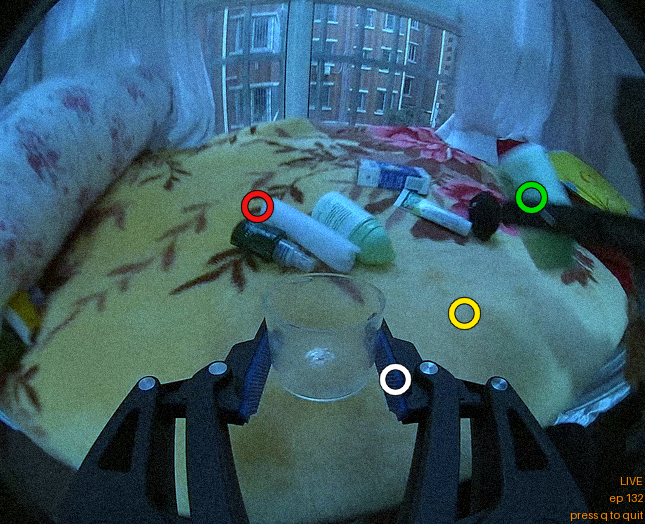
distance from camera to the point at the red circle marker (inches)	12
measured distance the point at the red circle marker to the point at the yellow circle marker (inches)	10
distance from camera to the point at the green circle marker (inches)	4
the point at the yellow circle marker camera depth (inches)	7
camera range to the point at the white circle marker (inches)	3
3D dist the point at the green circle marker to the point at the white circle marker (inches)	5
